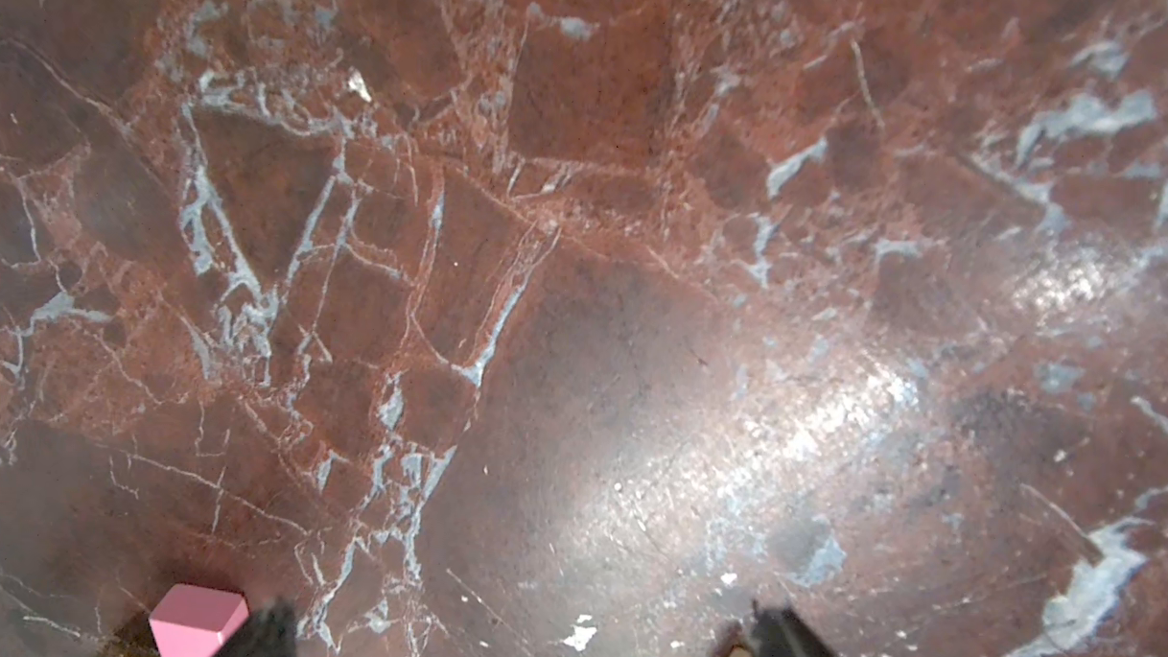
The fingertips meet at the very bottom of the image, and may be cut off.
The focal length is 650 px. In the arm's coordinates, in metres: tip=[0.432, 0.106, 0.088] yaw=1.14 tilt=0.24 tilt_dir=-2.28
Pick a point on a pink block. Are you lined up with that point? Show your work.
Pink block: at (196, 618)
Where the gripper would land: (599, 344)
Error right in the image: about -0.137 m
Error up in the image: about -0.115 m
Image right, in the arm's axes = (cos(yaw), sin(yaw)) = (cos(1.14), sin(1.14)) = (0.418, 0.909)
Image up, in the arm's axes = (-sin(yaw), cos(yaw)) = (-0.909, 0.418)
Move = error right * image right + error up * image up = -0.137 * (0.418, 0.909) + (-0.115) * (-0.909, 0.418) = (0.047, -0.173) m
New position = tip + move = (0.432, 0.106) + (0.047, -0.173) = (0.479, -0.067) m
Length of the move = sqrt(0.047^2 + (-0.173)^2) = 0.179 m
Lined up (within 0.02 m)? 0.179 >= 0.02, so no
